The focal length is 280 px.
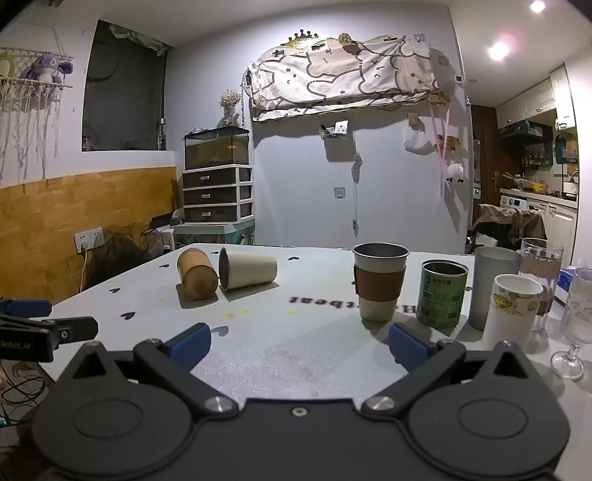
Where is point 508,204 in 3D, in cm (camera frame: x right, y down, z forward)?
(223.3, -56.5, 233.0)

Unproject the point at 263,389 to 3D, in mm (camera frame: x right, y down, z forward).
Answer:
(-41, 138, 263)

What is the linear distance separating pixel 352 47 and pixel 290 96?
1.354 ft

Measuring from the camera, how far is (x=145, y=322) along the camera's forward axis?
0.391 m

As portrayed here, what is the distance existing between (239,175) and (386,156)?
2.324 feet

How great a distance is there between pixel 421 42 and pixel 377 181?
2.580 feet

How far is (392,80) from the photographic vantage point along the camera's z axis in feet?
3.454

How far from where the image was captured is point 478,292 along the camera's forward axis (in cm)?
33.1

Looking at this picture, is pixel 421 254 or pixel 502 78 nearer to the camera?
pixel 421 254

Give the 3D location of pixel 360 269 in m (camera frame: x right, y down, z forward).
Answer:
(0.080, 0.017, 0.374)

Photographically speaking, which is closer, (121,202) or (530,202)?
(121,202)

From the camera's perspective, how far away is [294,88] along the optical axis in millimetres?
1192

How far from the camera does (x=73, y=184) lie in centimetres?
87.5

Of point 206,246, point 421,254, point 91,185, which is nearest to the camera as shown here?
point 421,254

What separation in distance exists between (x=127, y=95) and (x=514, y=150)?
3.924 metres

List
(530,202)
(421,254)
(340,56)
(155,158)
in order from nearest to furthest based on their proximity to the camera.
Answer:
(421,254), (340,56), (155,158), (530,202)

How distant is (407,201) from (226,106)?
1.038m

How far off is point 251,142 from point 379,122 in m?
0.674

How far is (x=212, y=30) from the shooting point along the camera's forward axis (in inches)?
47.52

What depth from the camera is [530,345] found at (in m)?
0.267

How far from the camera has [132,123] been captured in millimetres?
1241

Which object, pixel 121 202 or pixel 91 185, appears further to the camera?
pixel 121 202

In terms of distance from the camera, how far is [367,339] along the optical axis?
0.344 metres
